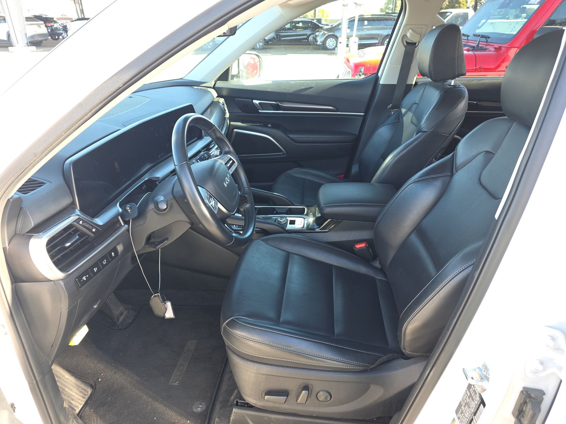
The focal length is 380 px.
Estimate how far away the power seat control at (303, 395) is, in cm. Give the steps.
Opposite edges: (306, 386), (300, 404)
Physical size: about 4.9 cm
Size in the image = sqrt((306 - 300)^2 + (404 - 386)^2) = 19 px
Distance from the camera = focal length * physical size / size in the image = 380 * 4.9 / 19 = 98.0 cm
